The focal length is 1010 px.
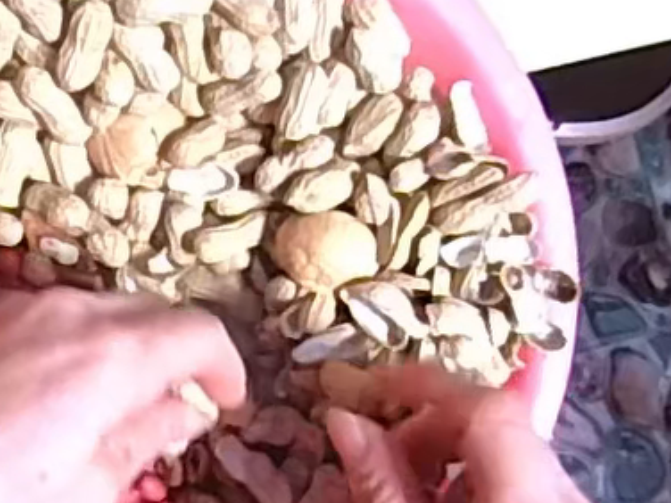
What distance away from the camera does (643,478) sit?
0.911 metres

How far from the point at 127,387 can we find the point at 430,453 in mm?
89

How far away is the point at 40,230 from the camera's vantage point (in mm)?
337

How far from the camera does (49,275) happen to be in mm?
341

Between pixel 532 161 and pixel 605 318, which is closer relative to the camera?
pixel 532 161

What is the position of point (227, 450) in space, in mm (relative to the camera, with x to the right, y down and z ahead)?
(-38, 69, 346)

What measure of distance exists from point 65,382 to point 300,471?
5.08 inches

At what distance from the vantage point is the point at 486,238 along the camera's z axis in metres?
0.342

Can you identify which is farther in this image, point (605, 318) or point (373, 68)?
point (605, 318)

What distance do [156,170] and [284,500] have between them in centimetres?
12.4

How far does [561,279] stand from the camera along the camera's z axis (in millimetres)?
348

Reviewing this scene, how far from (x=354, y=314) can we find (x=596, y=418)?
0.621 metres

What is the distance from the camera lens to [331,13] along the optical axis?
0.336m

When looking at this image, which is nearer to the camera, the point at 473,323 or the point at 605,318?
the point at 473,323

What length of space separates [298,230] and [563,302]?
90 mm

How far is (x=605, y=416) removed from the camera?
91.3 centimetres

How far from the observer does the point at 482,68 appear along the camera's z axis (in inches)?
13.70

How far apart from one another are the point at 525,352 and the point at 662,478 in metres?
0.624

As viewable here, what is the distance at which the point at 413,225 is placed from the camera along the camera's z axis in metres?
0.340

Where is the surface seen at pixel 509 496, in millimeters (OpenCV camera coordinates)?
(43, 62, 263)

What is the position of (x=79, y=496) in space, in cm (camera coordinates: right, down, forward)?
(-6.6, 6.4, 25.4)
